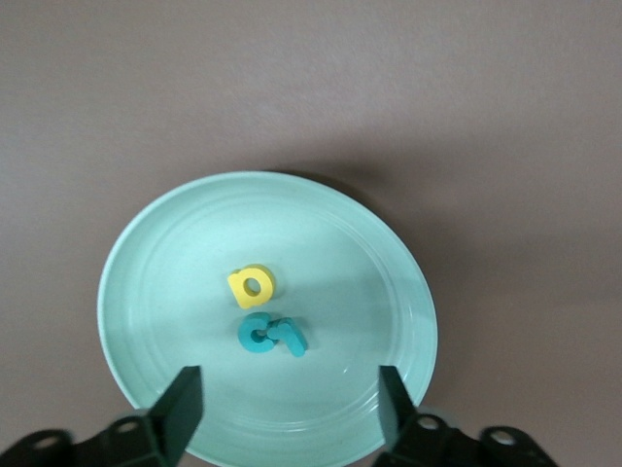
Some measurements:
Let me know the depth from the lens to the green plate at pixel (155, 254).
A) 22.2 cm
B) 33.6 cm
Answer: A
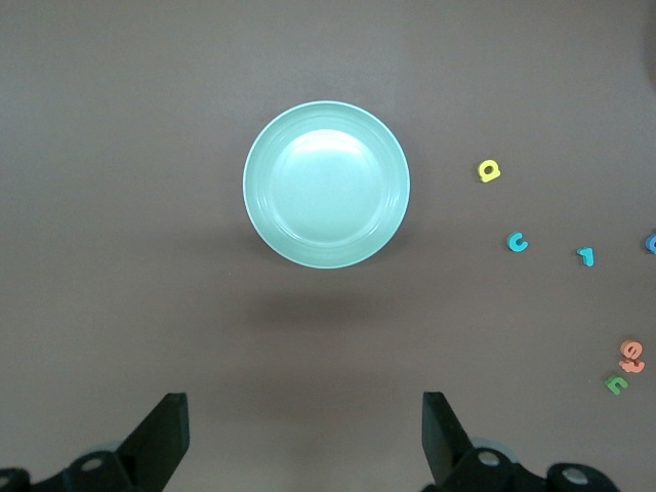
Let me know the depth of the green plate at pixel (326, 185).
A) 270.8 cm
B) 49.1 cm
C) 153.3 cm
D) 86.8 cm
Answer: B
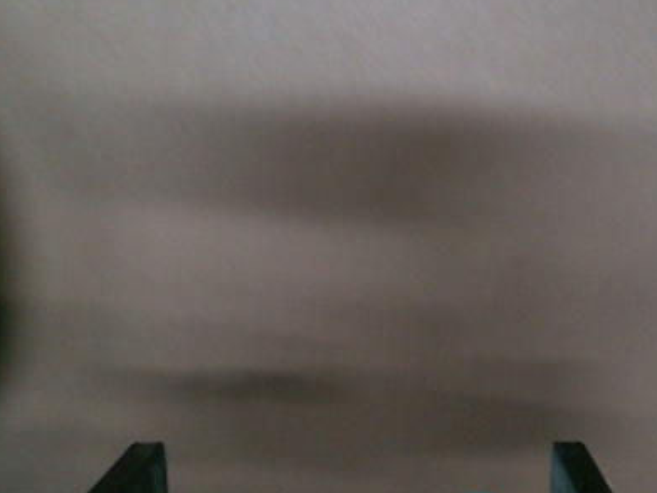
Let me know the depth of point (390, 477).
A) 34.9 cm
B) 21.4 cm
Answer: B
